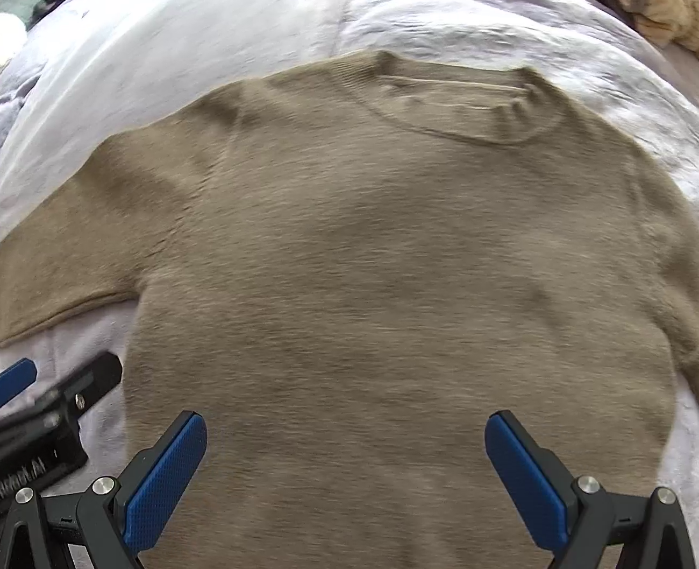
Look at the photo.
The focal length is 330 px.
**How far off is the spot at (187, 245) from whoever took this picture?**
18.8 centimetres

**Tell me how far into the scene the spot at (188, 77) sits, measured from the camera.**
22.9 centimetres

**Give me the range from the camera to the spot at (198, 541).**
14.8 centimetres

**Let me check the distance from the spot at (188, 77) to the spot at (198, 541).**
36.5 centimetres

